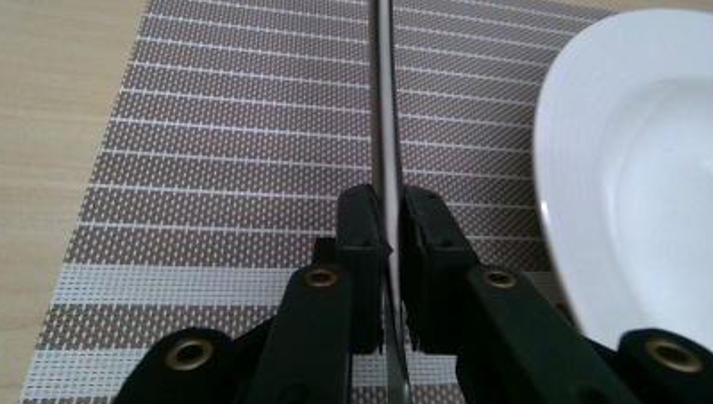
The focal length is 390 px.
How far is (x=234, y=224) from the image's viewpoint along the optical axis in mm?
122

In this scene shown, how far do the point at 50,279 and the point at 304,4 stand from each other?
141mm

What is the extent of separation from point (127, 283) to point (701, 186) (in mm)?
213

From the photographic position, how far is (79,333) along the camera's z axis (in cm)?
10.1

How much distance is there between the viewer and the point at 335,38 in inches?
6.51

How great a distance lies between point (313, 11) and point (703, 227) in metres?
0.18

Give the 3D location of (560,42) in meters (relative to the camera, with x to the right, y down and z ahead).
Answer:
(0.103, -0.081, 0.195)

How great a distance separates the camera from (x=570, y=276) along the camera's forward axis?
97 mm

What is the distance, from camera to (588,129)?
12.7 centimetres

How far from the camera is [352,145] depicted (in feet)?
0.47

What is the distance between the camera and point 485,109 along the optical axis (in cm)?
16.4

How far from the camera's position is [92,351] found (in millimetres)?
100

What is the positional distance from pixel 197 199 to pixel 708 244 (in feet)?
0.61

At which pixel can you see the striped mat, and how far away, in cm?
(245,120), 13.9 cm

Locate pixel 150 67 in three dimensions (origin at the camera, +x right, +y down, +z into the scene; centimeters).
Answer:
(-7.5, -4.9, 14.1)

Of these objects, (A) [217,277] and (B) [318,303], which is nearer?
(B) [318,303]

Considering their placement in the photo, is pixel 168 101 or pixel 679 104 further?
pixel 679 104

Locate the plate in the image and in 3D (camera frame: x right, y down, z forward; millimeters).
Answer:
(656,165), at (122, -15, 156)

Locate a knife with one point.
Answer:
(383, 120)

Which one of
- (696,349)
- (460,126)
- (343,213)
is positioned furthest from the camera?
(460,126)
